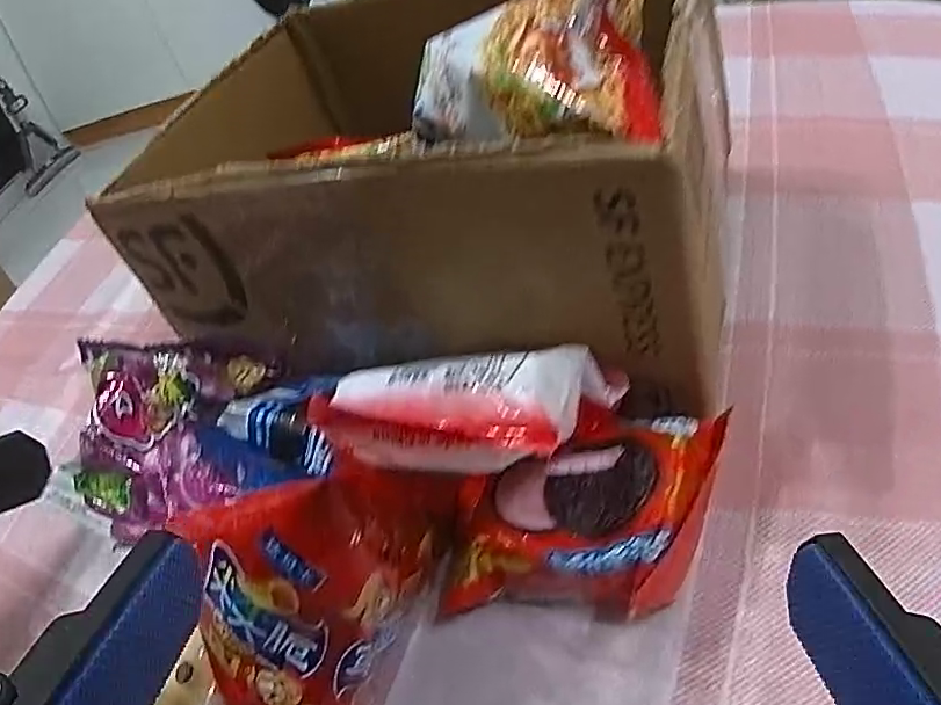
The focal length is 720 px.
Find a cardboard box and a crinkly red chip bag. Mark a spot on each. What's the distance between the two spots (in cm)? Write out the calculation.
Cardboard box: pixel (555, 240), depth ≈ 18.6 cm
Crinkly red chip bag: pixel (593, 523), depth ≈ 18.9 cm
Offset across the image ≈ 7.6 cm
Depth offset = 18.9 − 18.6 = 0.3 cm
Distance = √(offset across the image² + depth offset²) = √(7.6² + 0.3²) = 7.6 cm
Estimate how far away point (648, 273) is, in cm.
18.5
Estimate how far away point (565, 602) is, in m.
0.213
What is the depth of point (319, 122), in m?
0.372
